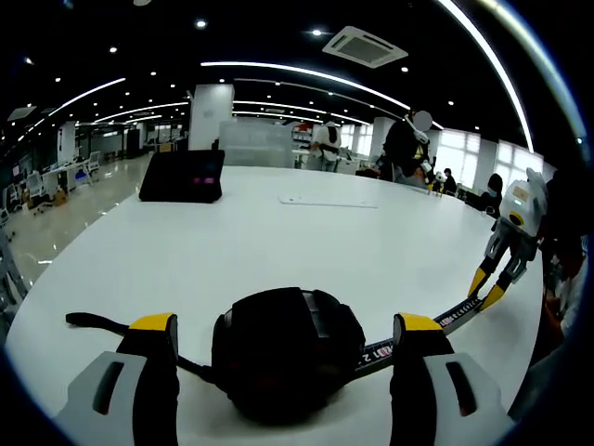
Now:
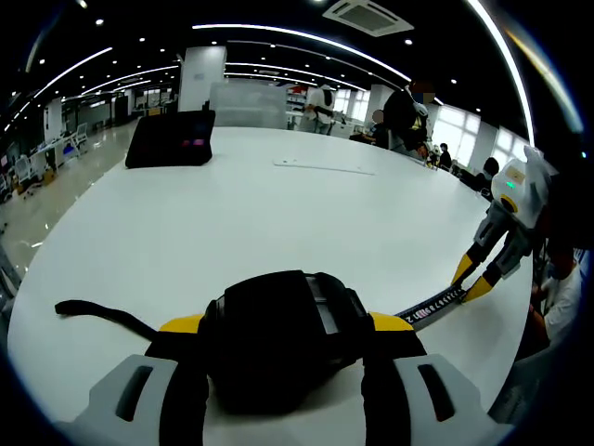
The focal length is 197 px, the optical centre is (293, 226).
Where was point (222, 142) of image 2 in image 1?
[231, 181]
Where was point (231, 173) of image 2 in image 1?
[240, 210]
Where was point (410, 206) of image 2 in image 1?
[415, 235]
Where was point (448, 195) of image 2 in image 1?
[454, 219]
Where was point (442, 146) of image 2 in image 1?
[445, 171]
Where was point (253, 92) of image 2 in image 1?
[261, 131]
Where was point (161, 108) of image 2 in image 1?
[171, 144]
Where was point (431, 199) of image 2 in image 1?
[436, 225]
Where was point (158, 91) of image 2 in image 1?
[169, 127]
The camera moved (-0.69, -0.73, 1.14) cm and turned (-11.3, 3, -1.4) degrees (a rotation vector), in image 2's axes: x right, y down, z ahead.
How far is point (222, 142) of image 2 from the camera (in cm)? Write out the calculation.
In image 1: (231, 181)
Lens distortion: too large to triangulate
Estimated depth ≈ 59.4 cm
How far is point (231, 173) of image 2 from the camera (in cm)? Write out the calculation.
In image 1: (240, 210)
Lens distortion: small
Corrected for the turn = (240, 210) rotated by (11.3, -3, 1.4) degrees = (227, 168)
Disparity in y = 168 - 173 = -5 px, too small to triangulate
Estimated depth ≈ 37.8 cm
